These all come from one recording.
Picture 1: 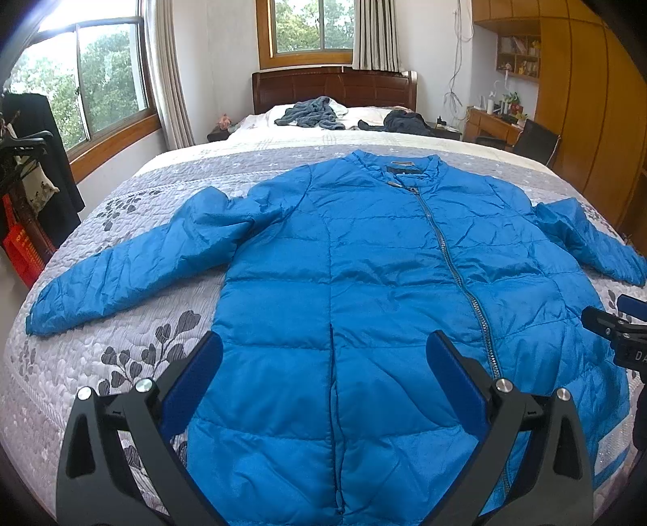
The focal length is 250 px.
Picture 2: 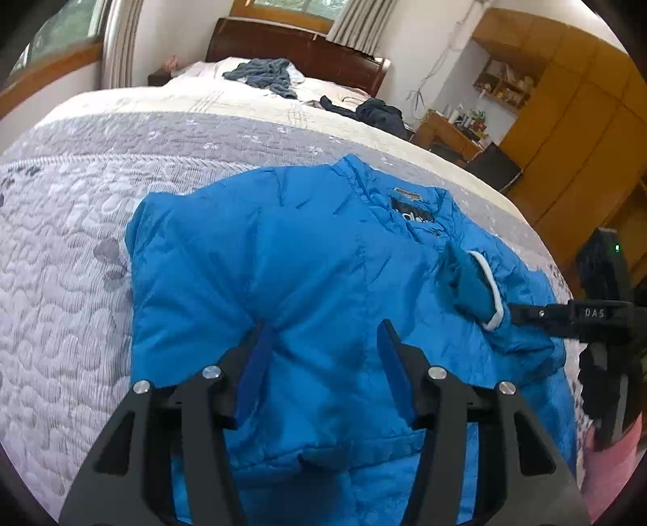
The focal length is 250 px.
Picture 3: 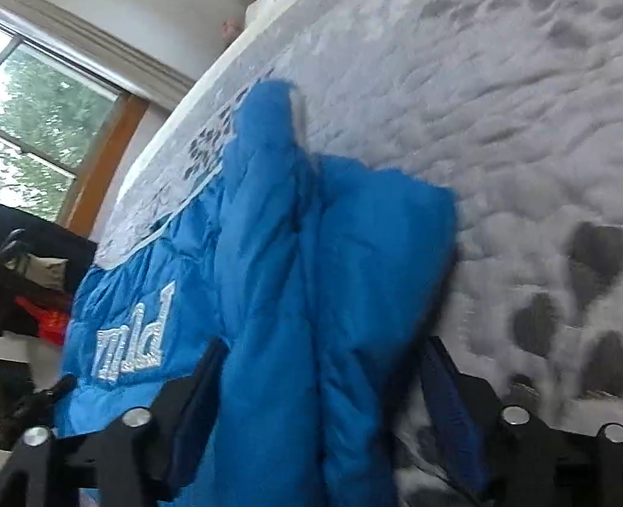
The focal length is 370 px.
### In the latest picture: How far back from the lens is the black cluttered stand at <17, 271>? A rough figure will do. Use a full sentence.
Measured from the camera, the black cluttered stand at <17, 271> is 1.11 meters away.

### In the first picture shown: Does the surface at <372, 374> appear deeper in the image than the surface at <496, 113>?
No

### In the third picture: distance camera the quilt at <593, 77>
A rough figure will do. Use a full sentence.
The photo places the quilt at <593, 77> at a depth of 0.10 meters.

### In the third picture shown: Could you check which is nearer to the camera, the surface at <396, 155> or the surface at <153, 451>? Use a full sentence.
Checking the surface at <396, 155> against the surface at <153, 451>, the one with less depth is the surface at <153, 451>.

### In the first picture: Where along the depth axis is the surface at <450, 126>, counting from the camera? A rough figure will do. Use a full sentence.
The estimated depth of the surface at <450, 126> from the camera is 2.32 meters.

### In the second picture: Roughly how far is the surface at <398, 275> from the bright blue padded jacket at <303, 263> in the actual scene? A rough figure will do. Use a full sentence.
The distance separating the surface at <398, 275> and the bright blue padded jacket at <303, 263> is roughly 0.07 meters.

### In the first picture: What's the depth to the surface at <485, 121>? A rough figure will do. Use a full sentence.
The surface at <485, 121> has a depth from the camera of 1.87 meters.

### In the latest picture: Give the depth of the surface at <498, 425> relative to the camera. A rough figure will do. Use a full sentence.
Looking through the camera, the surface at <498, 425> is about 0.07 meters away.

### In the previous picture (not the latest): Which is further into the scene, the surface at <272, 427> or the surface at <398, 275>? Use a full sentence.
In terms of distance to the camera, between the surface at <272, 427> and the surface at <398, 275> the larger belongs to the surface at <398, 275>.

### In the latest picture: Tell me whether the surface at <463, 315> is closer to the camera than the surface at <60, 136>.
Yes

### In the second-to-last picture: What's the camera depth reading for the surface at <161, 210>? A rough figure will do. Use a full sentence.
The depth of the surface at <161, 210> is 0.12 meters.

